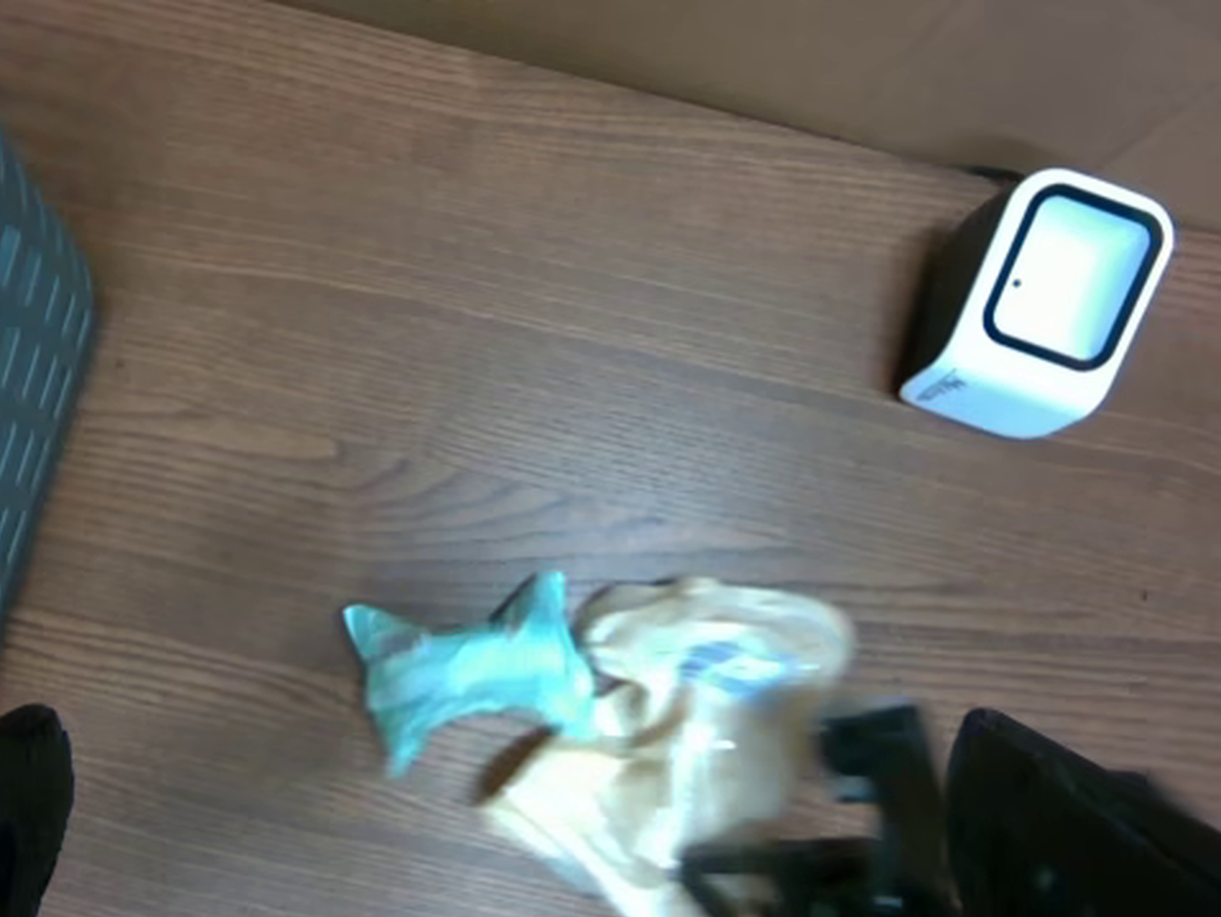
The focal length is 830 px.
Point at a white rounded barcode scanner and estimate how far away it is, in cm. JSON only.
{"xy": [1046, 272], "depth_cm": 42.4}
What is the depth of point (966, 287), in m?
0.438
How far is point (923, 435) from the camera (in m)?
0.487
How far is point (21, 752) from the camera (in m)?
0.085
